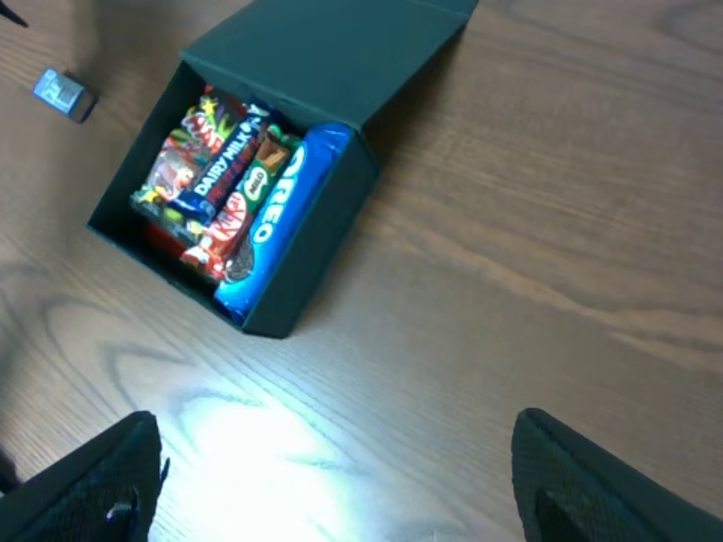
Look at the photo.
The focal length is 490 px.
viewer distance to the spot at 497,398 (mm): 388
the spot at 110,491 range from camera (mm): 75
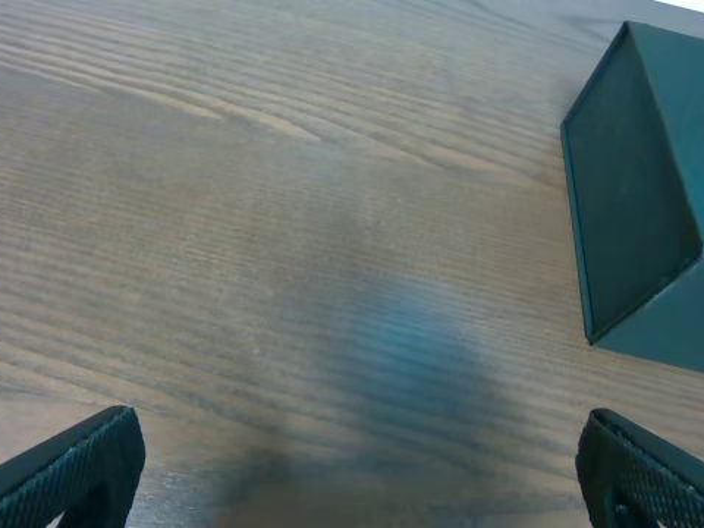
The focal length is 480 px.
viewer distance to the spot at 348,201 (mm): 270
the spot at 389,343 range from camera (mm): 223
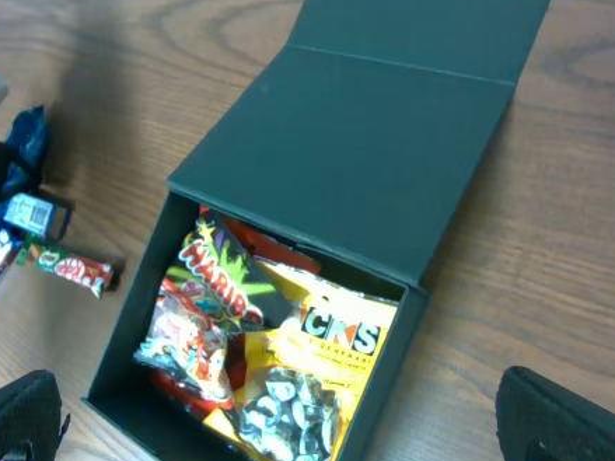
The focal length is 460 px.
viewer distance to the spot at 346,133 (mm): 341
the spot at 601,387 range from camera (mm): 294
